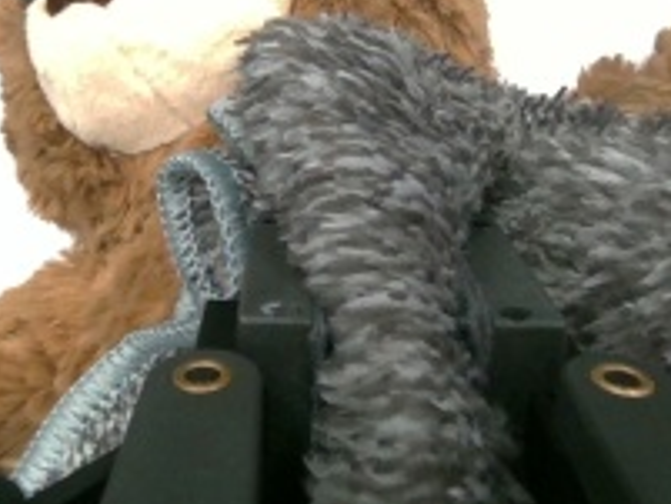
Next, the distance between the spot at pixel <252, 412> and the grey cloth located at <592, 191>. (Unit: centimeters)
6.1
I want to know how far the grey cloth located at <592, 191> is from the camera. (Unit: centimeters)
10.3
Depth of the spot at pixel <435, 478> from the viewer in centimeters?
7.2
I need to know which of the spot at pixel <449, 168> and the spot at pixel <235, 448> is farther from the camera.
spot at pixel <449, 168>
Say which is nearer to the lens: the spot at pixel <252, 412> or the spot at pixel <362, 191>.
spot at pixel <252, 412>
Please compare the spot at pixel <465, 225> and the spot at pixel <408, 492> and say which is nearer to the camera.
spot at pixel <408, 492>
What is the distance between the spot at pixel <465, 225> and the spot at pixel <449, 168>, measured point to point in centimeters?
0.8
